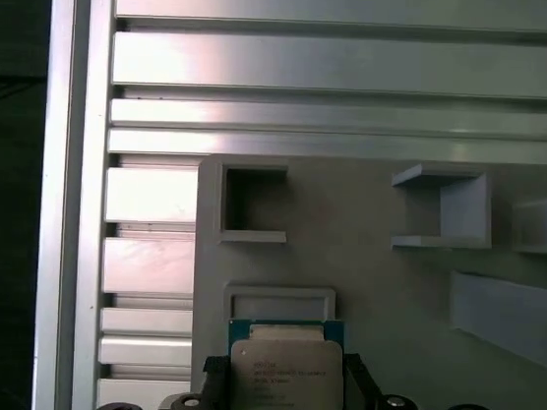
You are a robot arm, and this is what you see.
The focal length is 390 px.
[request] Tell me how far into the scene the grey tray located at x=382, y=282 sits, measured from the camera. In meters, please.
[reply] 0.215 m
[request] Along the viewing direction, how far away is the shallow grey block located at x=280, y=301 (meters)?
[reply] 0.202 m
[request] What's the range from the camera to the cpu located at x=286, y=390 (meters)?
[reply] 0.144 m
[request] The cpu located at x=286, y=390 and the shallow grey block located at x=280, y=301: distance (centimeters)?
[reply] 6.1 cm
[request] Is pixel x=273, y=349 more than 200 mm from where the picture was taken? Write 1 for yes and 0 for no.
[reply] 0
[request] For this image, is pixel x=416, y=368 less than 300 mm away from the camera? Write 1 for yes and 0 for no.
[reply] 1
